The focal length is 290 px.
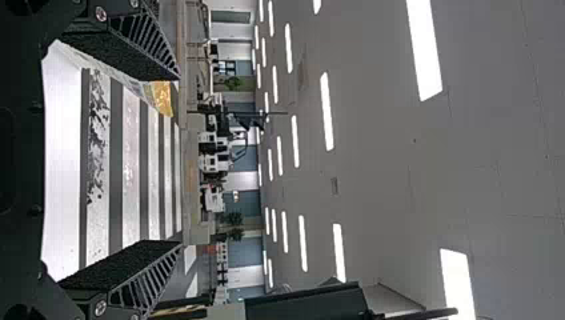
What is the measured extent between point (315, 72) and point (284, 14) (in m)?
3.33

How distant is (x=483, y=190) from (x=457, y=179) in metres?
0.22

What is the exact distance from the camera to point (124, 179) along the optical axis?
10.116ft

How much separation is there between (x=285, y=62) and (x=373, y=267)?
6202mm

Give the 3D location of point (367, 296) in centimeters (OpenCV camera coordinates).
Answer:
(80.1, 138.0, 288.2)

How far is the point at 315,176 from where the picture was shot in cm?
557.4

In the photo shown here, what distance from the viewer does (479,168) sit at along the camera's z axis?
72.73 inches

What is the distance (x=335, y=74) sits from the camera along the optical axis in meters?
4.36

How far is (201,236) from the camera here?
6.61 m

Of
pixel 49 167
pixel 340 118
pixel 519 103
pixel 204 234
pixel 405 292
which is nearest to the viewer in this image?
pixel 49 167

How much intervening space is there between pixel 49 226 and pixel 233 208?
12470mm

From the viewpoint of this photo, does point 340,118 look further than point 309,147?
No

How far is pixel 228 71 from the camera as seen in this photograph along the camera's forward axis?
1212.8 centimetres

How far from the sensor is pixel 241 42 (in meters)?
11.85

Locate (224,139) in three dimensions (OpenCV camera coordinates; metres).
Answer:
(-2.210, -0.689, 10.254)

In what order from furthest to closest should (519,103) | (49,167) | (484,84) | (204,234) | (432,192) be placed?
(204,234) > (432,192) > (484,84) > (519,103) > (49,167)

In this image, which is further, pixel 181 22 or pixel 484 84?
pixel 181 22

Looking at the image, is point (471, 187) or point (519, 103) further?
point (471, 187)

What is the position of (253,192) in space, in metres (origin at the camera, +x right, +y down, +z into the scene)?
(-1.470, 1.502, 12.862)

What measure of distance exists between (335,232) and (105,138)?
3.33m

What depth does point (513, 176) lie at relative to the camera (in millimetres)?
1611

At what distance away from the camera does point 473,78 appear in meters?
1.85

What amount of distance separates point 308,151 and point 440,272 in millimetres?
3992
